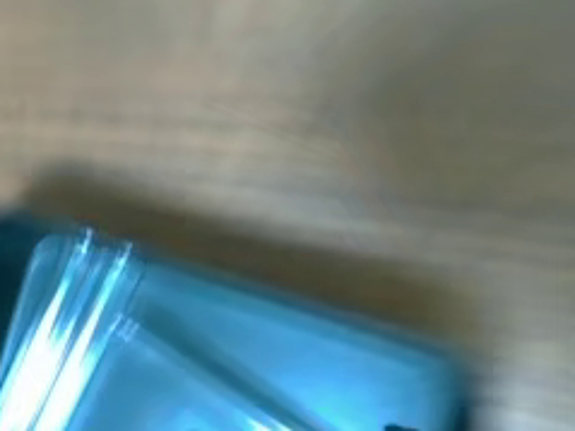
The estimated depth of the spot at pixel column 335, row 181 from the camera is 0.306 meters.
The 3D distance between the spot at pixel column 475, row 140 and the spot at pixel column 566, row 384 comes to 0.092 meters.
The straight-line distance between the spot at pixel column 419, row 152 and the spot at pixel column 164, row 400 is 0.136 meters.
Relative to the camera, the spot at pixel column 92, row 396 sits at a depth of 0.306 meters.
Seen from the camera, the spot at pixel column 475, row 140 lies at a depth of 0.304 meters.
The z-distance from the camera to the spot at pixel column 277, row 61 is 0.317 meters.
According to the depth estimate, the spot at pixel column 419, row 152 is 0.306 meters from the camera.
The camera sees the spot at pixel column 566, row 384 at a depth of 0.289 meters.
